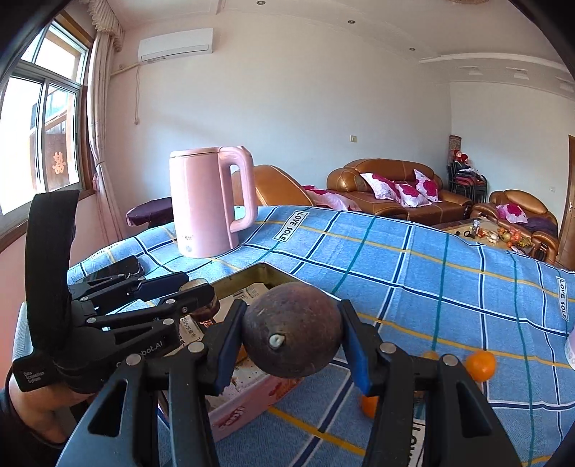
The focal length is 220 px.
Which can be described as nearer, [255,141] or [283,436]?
[283,436]

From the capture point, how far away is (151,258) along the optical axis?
403mm

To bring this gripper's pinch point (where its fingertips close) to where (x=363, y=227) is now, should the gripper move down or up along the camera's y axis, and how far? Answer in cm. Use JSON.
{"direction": "up", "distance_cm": 7.6}

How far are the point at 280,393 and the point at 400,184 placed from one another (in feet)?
8.77

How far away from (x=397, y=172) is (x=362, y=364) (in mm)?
3018

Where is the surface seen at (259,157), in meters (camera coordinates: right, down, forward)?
(-0.328, -0.964, 2.216)

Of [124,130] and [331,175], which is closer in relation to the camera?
[124,130]

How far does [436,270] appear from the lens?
30.3 cm

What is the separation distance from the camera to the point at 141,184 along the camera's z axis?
1.84 meters

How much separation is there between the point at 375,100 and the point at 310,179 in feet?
4.96

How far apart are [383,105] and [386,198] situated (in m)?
1.57

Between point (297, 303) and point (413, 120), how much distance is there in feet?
12.49

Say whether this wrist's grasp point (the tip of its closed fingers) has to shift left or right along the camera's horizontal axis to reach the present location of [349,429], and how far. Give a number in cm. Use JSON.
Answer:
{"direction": "right", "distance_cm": 4.8}

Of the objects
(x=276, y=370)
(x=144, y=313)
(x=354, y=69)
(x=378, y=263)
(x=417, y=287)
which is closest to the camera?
(x=276, y=370)

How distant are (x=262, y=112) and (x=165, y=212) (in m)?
1.43

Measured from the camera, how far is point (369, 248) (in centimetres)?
37.2

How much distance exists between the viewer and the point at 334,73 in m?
2.05

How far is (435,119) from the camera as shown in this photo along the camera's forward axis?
9.167 feet

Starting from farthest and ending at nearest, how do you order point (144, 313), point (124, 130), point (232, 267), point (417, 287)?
point (124, 130) > point (232, 267) > point (417, 287) > point (144, 313)

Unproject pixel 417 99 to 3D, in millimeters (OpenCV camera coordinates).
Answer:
(2084, -2420, 2545)

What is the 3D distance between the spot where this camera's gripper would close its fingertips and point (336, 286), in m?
0.20

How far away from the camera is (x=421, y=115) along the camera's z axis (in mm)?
2675

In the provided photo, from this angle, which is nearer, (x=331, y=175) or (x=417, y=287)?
(x=417, y=287)

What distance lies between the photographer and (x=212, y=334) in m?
0.08

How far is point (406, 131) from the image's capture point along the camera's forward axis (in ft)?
8.87

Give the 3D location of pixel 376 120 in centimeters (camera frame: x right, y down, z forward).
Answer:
(117.1, -173.1, 248.6)

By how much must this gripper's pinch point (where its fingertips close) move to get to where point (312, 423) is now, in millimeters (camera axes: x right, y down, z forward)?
(17, 110, 11)
